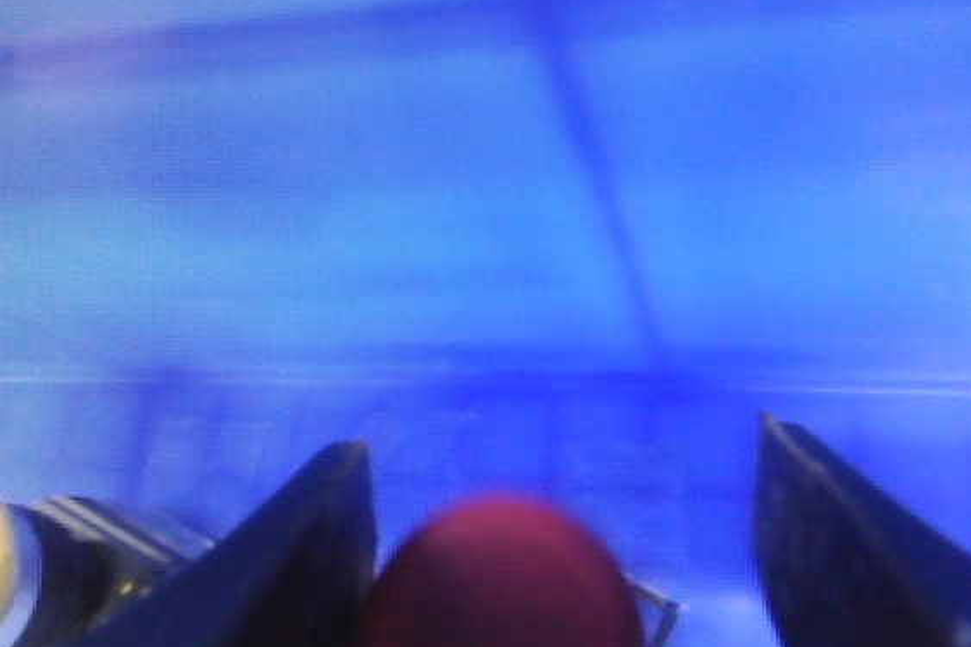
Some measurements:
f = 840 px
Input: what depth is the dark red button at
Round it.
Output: The camera is 4in from the dark red button.
